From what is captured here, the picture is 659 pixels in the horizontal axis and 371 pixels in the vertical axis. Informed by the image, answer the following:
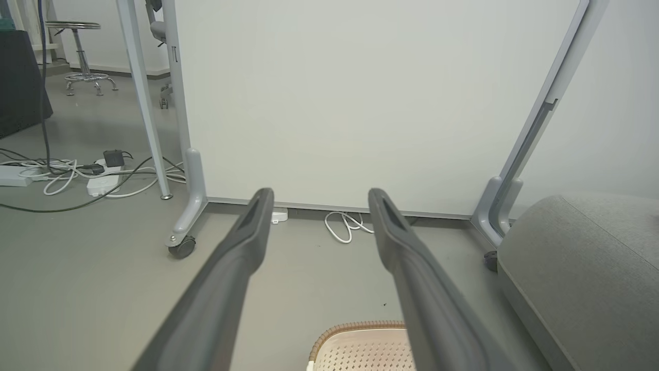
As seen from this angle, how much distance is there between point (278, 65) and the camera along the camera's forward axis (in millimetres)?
619

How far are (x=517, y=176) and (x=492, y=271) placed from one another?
316 millimetres

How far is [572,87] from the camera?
66.9 cm

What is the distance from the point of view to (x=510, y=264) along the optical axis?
59.8 centimetres

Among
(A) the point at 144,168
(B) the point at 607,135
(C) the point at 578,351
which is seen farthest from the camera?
(A) the point at 144,168

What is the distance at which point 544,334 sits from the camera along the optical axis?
0.488m

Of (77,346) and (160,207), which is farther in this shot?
(160,207)

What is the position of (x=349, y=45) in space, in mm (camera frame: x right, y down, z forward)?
(50, -320, 604)

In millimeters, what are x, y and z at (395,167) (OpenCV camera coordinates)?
(204, -32, 776)

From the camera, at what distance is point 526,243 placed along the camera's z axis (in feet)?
1.846

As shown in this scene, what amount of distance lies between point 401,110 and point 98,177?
3.623 feet

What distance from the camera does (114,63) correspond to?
7.702 feet

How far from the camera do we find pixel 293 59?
2.013 ft

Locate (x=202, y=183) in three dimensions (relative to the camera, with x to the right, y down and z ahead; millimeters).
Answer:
(-389, 16, 766)

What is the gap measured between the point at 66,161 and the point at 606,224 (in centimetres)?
176.5

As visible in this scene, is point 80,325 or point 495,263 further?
point 495,263

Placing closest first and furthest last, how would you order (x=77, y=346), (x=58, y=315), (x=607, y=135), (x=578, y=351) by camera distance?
1. (x=578, y=351)
2. (x=77, y=346)
3. (x=58, y=315)
4. (x=607, y=135)

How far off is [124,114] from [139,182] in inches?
37.25

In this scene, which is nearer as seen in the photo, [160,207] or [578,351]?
[578,351]

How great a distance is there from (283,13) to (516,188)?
2.890 feet

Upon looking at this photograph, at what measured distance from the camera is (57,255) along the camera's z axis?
24.48 inches

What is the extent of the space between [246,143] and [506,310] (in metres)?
0.840

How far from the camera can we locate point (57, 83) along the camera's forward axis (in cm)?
200.2
